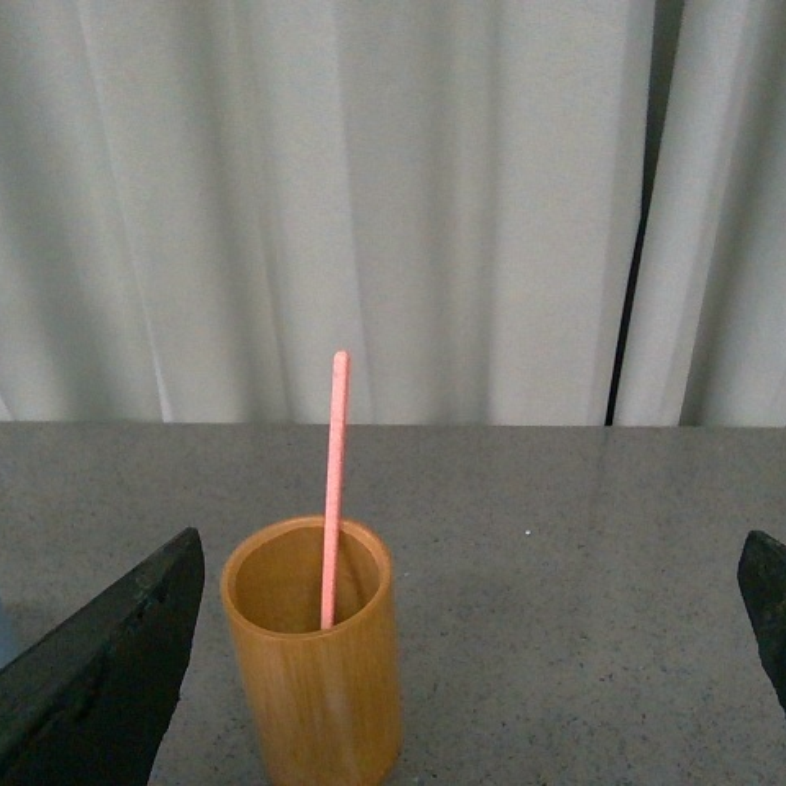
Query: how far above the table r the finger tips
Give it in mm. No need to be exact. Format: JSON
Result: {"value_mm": 278}
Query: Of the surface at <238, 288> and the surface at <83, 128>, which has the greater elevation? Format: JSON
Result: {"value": "surface at <83, 128>"}
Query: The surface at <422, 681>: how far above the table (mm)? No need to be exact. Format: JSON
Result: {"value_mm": 0}
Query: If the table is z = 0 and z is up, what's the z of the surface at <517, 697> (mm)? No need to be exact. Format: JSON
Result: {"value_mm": 0}
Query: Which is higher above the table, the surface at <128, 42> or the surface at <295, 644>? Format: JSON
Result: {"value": "surface at <128, 42>"}
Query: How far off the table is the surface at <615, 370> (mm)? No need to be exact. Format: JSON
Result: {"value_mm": 45}
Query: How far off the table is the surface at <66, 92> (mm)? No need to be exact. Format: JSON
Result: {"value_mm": 310}
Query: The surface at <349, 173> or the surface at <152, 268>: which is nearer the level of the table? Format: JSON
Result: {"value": "surface at <152, 268>"}
